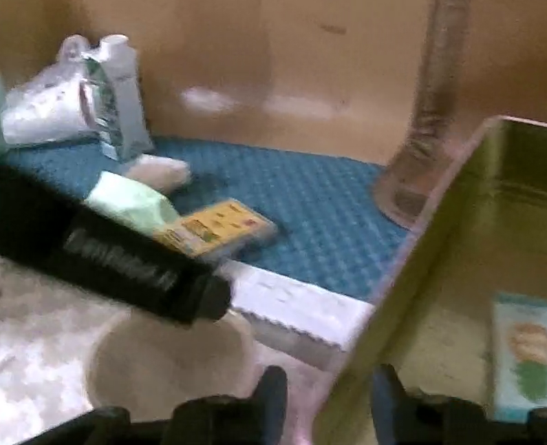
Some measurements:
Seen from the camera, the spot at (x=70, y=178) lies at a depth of 50.9 cm.
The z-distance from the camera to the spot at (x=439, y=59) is 41.8 cm.
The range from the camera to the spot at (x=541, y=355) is 23.6 cm.
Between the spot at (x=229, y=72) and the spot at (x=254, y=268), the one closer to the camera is the spot at (x=254, y=268).
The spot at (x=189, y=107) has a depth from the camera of 57.7 cm.
